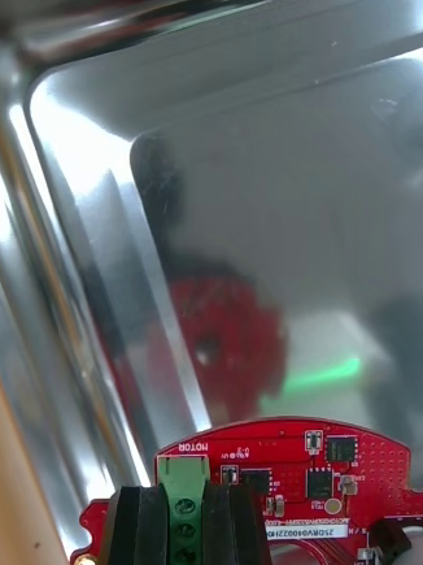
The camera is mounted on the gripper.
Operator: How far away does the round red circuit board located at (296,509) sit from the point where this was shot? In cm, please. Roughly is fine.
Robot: Maybe 12 centimetres.
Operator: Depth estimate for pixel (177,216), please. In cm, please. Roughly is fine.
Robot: The camera is 18 centimetres from pixel (177,216).
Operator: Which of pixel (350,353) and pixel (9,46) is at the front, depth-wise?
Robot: Pixel (9,46) is the nearer one.
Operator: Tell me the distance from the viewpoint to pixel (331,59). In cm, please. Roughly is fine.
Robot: 17 centimetres, roughly.
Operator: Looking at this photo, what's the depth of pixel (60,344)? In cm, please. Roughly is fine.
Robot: Roughly 17 centimetres.
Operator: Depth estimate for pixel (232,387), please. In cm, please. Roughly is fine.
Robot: Maybe 19 centimetres.
